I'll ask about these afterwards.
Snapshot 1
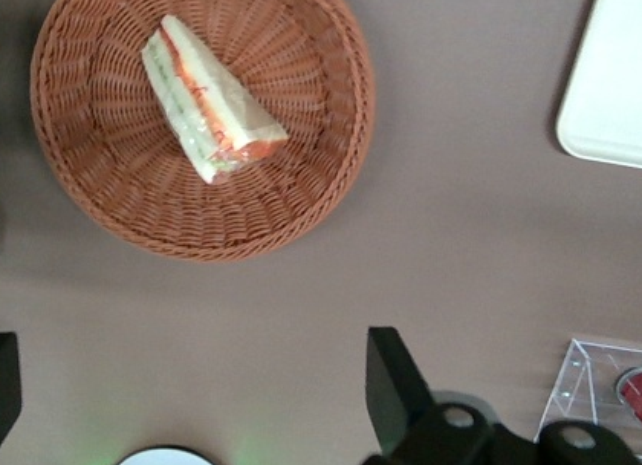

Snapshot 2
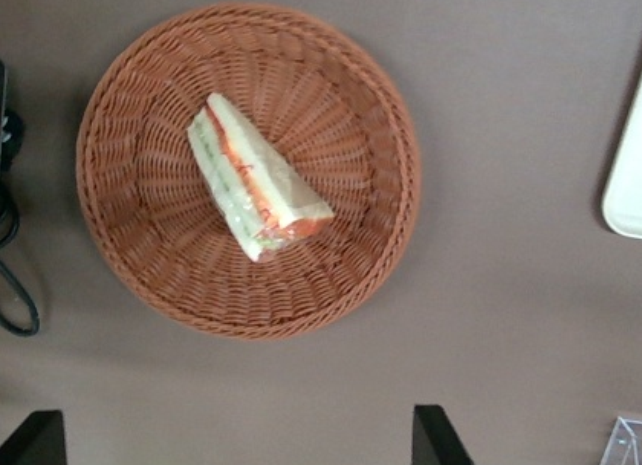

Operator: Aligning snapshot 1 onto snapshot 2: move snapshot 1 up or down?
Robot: Down
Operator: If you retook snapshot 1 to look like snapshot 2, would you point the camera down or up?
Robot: Up
